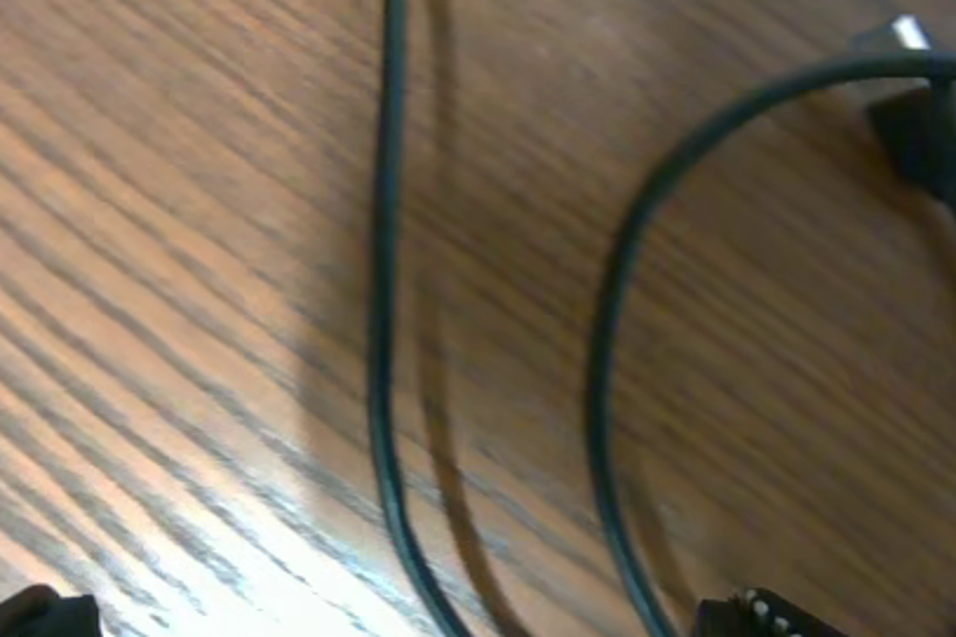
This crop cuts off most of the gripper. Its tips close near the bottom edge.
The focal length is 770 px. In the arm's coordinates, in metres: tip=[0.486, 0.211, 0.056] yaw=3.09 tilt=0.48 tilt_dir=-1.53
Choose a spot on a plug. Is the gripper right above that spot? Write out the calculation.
Plug: pixel (924, 130)
Spot straight below the gripper: (408, 533)
Gap right in the image: about 0.101 m
Gap up in the image: about 0.081 m
Image right, in the arm's axes = (cos(yaw), sin(yaw)) = (cos(3.09), sin(3.09)) = (-0.999, 0.052)
Image up, in the arm's axes = (-sin(yaw), cos(yaw)) = (-0.052, -0.999)
Move = gap right * image right + gap up * image up = 0.101 * (-0.999, 0.052) + 0.081 * (-0.052, -0.999) = (-0.105, -0.076) m
Goal = tip + move = (0.486, 0.211) + (-0.105, -0.076) = (0.381, 0.135) m
Distance to move = sqrt((-0.105)^2 + (-0.076)^2) = 0.130 m
Lined up (within 0.02 m)? 0.130 >= 0.02, so no
